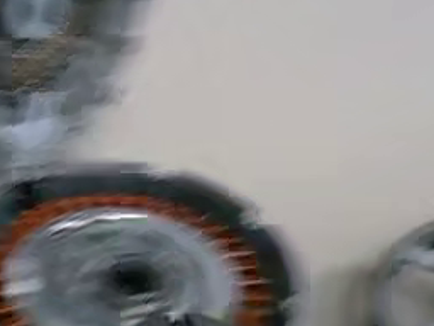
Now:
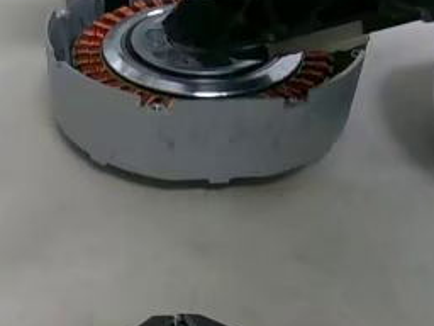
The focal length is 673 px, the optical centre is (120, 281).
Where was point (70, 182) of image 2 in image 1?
out of view
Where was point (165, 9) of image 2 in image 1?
[76, 220]
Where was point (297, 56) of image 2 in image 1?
[225, 309]
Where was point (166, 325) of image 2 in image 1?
on the gripper
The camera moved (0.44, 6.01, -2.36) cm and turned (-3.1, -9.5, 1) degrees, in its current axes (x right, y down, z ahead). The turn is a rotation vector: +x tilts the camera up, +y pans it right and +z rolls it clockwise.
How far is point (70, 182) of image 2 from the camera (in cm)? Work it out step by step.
Same point in image 1: out of view, so can't triangulate
Depth ≈ 19.4 cm
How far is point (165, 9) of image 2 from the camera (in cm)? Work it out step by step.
Same point in image 1: (76, 220)
Lens distortion: small
Corrected for the turn = (76, 220) rotated by (3.1, 9.5, -1) degrees = (187, 183)
Parallax in y = 183 - 9 = 174 px
Pixels from centre = 183 - 281 = -98 px
Depth = (focal length × move down - pixels from centre × move ahead) / parallax = (673 × 6.01 - (-98) × (-2.36)) / 174 = (4044.73 - 231.28) / 174 = 3813.45 / 174 = 21.9 cm
